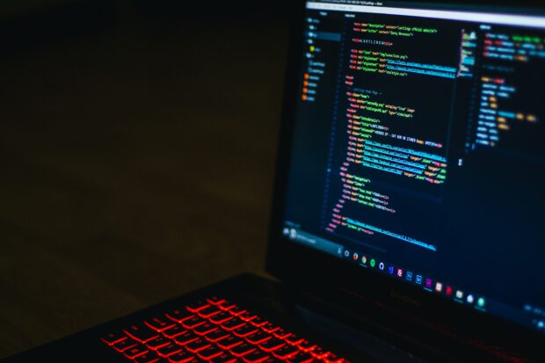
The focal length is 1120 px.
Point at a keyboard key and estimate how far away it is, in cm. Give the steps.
Location: (141, 332)
Endpoints: (125, 330), (158, 335)
Size in the image = sqrt((158 - 125)**2 + (335 - 330)**2) = 33 px
True size ~ 2.2 cm
Distance = focal length * true size / size in the image = 1120 * 2.2 / 33 = 74.7 cm
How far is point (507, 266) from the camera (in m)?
0.667
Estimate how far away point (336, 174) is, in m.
0.749
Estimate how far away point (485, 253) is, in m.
0.676
